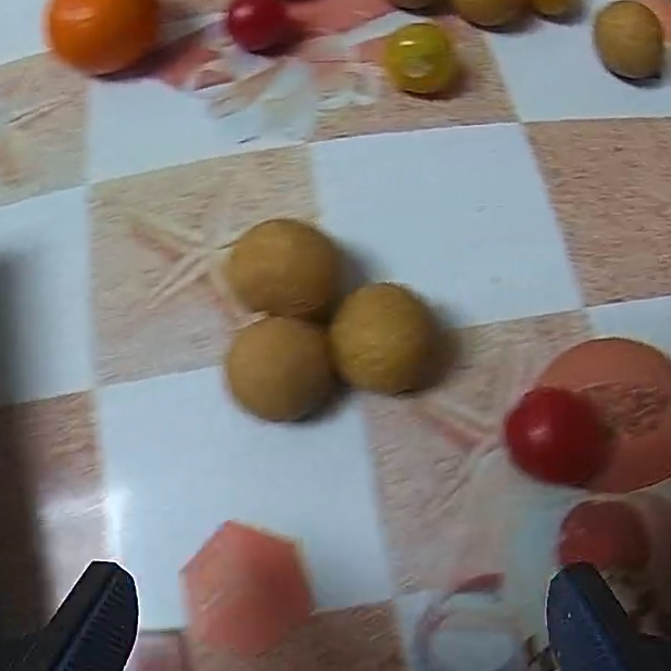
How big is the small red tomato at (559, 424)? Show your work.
Real span: about 2.2 cm
Endpoints: (546, 481), (568, 391)
Span in the image = sqrt((568 - 546)^2 + (481 - 391)^2) = 93 px
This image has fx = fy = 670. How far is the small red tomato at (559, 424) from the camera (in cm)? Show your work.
Distance = focal length * real span / span in the image = 670 * 2.2 / 93 = 15.8 cm
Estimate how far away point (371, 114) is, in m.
0.192
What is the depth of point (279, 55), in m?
0.198
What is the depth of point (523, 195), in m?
0.185
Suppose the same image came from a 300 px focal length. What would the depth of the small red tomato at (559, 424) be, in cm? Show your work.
Distance = focal length * real span / span in the image = 300 * 2.2 / 93 = 7.1 cm
